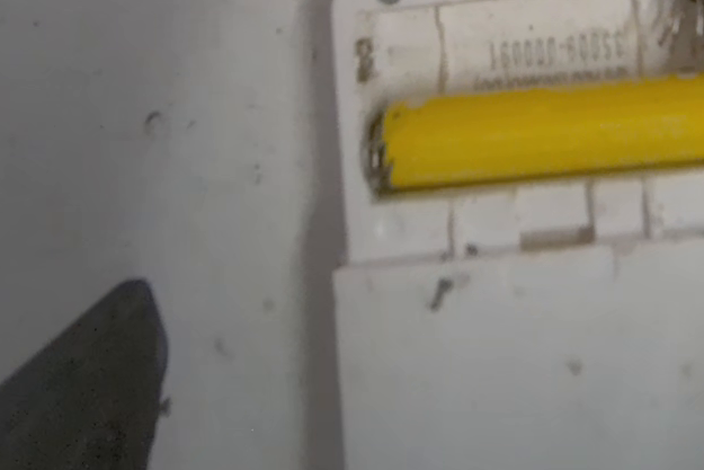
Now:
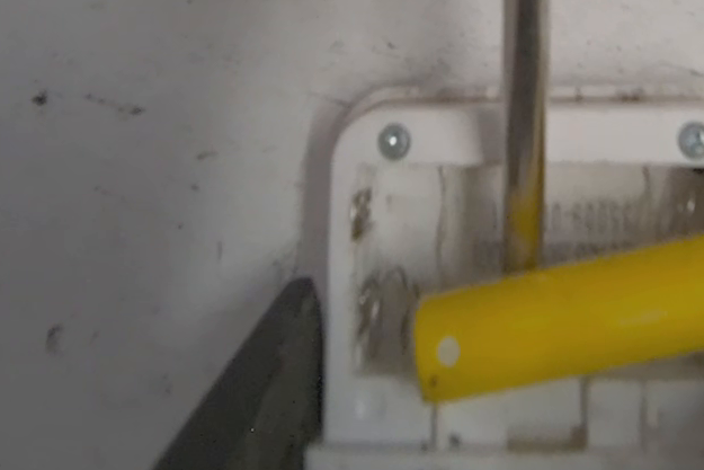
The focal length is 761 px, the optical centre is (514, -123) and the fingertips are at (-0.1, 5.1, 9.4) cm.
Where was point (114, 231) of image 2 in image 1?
[213, 30]
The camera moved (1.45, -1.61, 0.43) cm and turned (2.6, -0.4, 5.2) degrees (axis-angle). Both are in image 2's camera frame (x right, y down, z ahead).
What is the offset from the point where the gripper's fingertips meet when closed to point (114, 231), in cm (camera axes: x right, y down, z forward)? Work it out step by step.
Same point in image 1: (213, 30)
Lens distortion: small, but non-square pixels can throw off triangulation
Depth ≈ 10.4 cm
Right of the camera ≈ -5.5 cm
Down from the camera ≈ 4.5 cm
Offset = (right, down, depth) - fingertips = (-5.5, 4.5, 10.4) - (-0.1, 5.1, 9.4) = (-5.4, -0.6, 1.0) cm
Would the fingertips close on that exact spot? no
